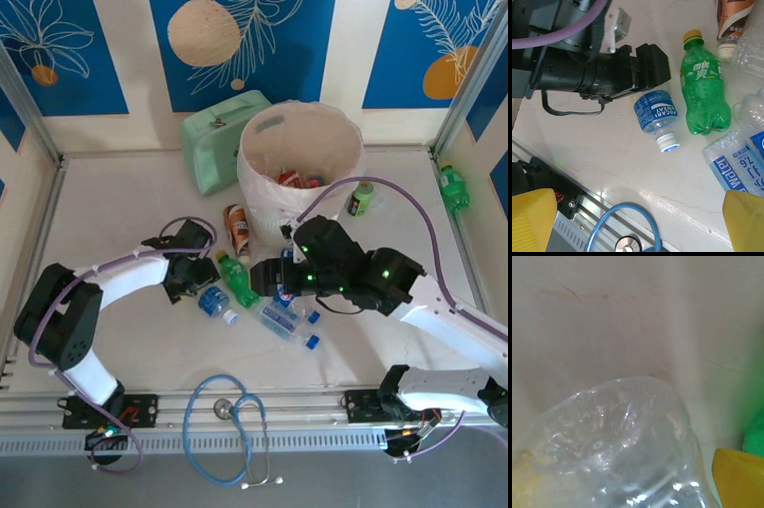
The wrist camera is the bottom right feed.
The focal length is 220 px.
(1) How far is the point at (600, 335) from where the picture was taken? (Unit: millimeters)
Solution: 94 mm
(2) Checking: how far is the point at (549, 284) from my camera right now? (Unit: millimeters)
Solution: 83 mm
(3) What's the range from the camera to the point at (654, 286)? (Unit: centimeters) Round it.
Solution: 9 cm
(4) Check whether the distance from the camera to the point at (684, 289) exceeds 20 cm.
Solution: no
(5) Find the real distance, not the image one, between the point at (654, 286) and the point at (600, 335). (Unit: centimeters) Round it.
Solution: 3 cm
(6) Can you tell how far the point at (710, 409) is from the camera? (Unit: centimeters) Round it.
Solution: 12 cm
